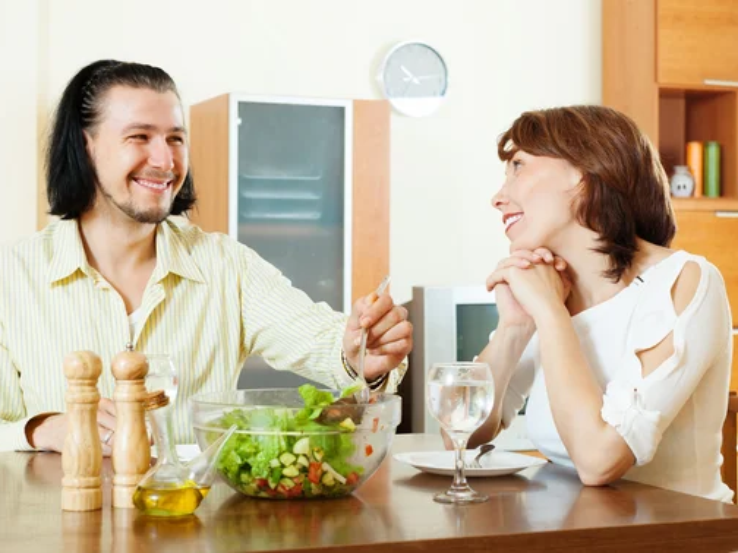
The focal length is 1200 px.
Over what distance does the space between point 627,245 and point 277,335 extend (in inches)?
32.7

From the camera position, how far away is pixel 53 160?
2685mm

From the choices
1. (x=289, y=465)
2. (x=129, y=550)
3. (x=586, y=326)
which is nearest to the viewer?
(x=129, y=550)

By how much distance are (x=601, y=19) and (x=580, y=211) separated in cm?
337

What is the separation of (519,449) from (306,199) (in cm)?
120

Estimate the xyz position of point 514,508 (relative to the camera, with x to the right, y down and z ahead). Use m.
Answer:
(0.18, 0.29, 1.51)

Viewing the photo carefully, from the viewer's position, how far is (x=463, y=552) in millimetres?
1321

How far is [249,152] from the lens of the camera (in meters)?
4.29

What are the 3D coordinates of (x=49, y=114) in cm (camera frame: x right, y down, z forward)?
(-116, -59, 433)

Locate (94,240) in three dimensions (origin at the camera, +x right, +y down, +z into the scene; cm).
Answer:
(-60, -8, 259)

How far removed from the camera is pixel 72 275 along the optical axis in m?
2.47

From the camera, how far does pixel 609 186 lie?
2.15 meters

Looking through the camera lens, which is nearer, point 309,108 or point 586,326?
point 586,326

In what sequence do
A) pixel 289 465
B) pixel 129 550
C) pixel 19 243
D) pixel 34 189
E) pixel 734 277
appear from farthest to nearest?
1. pixel 734 277
2. pixel 34 189
3. pixel 19 243
4. pixel 289 465
5. pixel 129 550

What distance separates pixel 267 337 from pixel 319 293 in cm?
180

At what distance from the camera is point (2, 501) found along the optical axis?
1.53 meters

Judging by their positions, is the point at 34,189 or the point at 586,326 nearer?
the point at 586,326

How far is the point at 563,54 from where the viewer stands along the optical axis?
5220 millimetres

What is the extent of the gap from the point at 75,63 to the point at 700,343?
310cm

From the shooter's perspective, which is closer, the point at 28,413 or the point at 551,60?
the point at 28,413

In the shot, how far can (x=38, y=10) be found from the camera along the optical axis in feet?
14.2

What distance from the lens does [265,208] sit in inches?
170

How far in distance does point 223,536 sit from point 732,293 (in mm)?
4065
